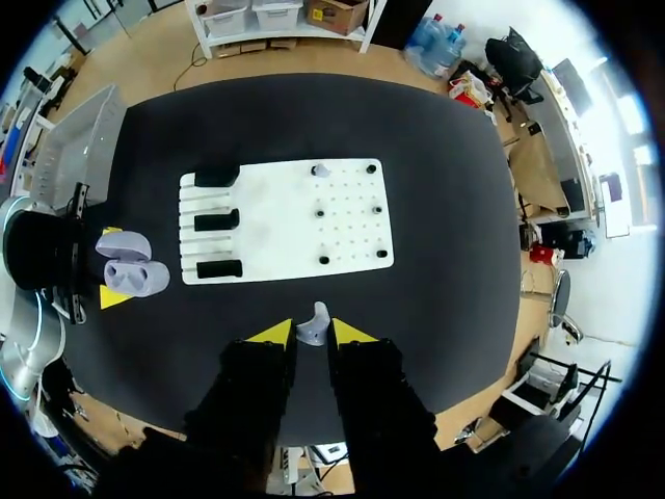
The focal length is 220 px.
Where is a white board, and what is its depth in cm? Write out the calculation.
Position in the image: (283, 238)
Edges: (279, 162), (288, 278)
Size in the image = √((288 - 279)² + (278 - 162)²) = 116 px
Physical size ≈ 15.8 cm
Depth = focal length × physical size / size in the image = 220 × 15.8 / 116 = 30.0 cm
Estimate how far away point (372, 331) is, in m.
0.29
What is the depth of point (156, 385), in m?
0.24
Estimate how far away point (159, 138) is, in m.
0.27
